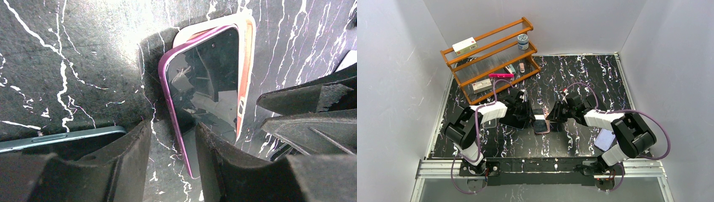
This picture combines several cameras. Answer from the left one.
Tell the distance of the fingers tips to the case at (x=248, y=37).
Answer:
Roughly 10.7 cm.
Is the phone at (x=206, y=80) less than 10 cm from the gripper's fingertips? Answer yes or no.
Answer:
Yes.
